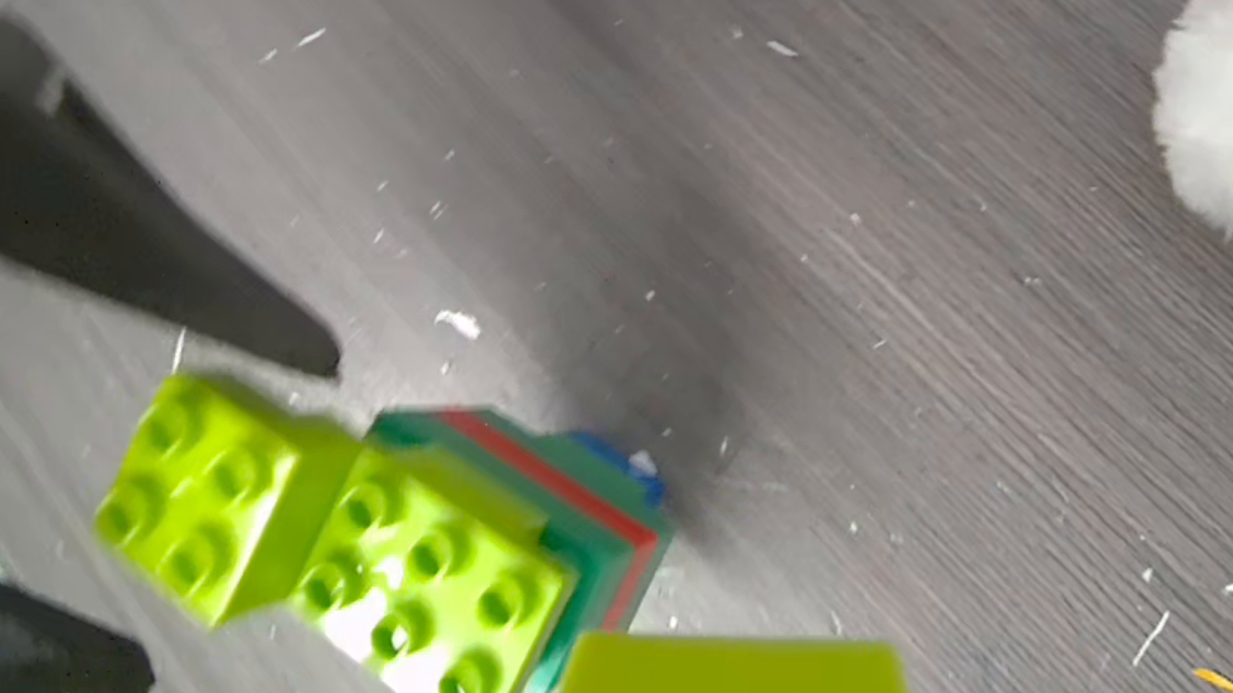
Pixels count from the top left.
Prompt: Quick one: in the image, is the clamped lime brick located at <231, 475> right of the lime-green brick located at <437, 592> or left of it?
Response: Left.

Prompt: To drag the lime-green brick located at <437, 592> across to the clamped lime brick located at <231, 475>, does it go up or down in the image?
Response: Up.

Prompt: Is the clamped lime brick located at <231, 475> too wide for the robot's fingers, which open to 1 inch?
Response: Yep.

